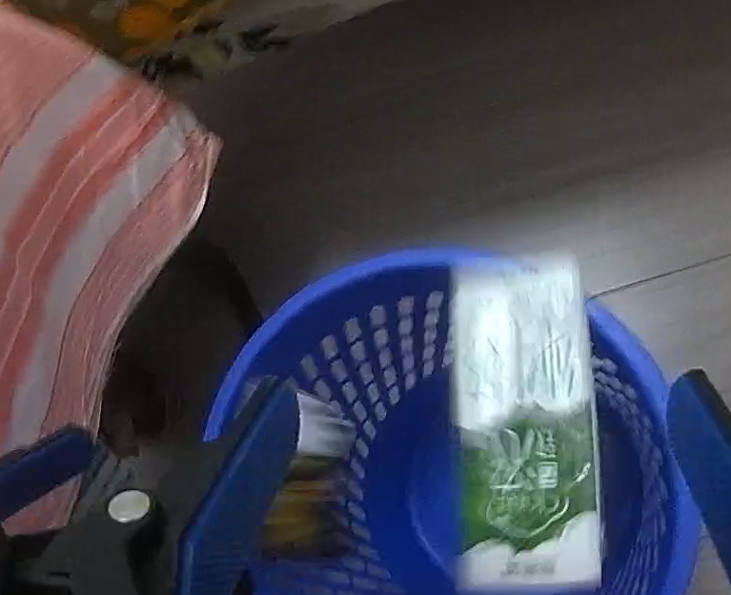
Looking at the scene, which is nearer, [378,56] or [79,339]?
[79,339]

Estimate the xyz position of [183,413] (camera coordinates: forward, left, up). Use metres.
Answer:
(0.632, 0.207, -0.131)

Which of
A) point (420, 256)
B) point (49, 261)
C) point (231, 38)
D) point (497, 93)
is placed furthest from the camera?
point (497, 93)

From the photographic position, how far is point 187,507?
0.08 metres

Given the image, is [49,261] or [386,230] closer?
[49,261]

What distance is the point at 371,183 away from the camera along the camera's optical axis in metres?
0.62

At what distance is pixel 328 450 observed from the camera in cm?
39.8

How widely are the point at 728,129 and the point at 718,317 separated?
188mm

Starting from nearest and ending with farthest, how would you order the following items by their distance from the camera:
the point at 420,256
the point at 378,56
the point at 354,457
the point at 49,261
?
the point at 420,256 < the point at 49,261 < the point at 354,457 < the point at 378,56

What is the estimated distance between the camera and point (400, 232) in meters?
0.59

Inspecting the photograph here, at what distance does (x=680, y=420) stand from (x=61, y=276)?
0.35 m

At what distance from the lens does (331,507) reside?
391 mm

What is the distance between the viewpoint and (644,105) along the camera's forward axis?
508mm

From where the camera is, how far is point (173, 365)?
0.66 metres

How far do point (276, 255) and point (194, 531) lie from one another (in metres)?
0.58

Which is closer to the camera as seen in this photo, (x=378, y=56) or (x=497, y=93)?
(x=497, y=93)

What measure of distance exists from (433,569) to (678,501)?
0.29 meters

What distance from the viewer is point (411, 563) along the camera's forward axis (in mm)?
442

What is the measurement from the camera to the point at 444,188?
0.58m

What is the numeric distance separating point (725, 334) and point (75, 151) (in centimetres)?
51.7

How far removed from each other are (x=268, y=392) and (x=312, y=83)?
2.149 feet

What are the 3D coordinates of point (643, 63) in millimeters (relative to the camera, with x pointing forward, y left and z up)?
(519, -280, 240)

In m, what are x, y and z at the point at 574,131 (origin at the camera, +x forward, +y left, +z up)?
(0.534, -0.202, 0.163)
